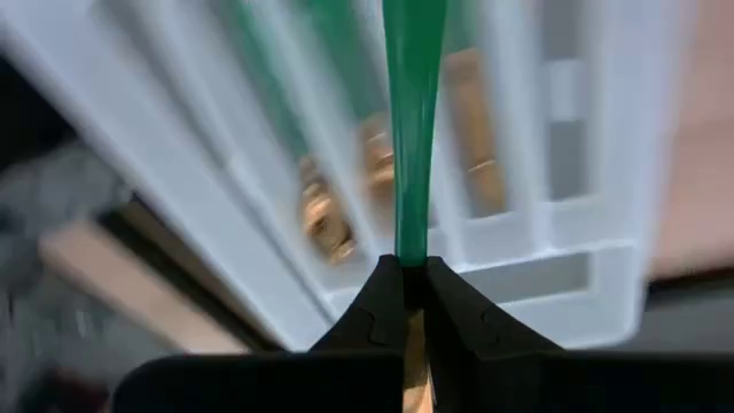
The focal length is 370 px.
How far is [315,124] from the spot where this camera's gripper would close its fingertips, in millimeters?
168

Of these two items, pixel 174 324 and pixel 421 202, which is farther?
pixel 174 324

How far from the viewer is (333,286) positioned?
310mm

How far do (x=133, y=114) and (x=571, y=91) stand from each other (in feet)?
0.905

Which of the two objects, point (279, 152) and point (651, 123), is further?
point (279, 152)

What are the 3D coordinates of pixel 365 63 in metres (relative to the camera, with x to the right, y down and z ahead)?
(-0.002, -0.089, 0.227)

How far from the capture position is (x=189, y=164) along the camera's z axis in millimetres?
272

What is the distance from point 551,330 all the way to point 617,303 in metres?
0.064

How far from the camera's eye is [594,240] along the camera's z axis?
260 mm

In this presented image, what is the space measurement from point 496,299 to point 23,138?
39.4cm

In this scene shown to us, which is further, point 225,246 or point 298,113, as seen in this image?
point 225,246

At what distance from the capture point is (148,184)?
24.3cm

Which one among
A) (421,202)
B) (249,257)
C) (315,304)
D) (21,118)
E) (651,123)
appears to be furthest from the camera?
(315,304)

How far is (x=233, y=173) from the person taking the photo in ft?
0.948

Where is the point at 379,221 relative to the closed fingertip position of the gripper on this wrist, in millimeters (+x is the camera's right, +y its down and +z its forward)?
(-3, -9, 177)

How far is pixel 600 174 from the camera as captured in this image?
25.9 centimetres

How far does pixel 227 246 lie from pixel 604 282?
312 mm

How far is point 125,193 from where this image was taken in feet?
0.954

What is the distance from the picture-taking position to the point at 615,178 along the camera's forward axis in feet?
0.801

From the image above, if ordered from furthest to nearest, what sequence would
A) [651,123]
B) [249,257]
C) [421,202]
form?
[249,257], [651,123], [421,202]

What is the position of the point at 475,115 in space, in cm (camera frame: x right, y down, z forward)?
(7.0, -6.2, 24.4)

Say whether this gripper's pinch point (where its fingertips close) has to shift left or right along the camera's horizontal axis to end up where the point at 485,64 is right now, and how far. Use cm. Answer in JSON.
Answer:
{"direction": "right", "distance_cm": 6.0}

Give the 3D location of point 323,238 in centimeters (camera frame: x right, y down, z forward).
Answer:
(-3.5, 2.3, 29.5)

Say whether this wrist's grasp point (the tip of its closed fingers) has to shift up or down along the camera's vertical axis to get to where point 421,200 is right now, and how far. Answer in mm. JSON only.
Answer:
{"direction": "up", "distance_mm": 21}

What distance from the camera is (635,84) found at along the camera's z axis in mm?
197

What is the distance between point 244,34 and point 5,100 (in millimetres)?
150

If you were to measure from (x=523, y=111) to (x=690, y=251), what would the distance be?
8.49 inches
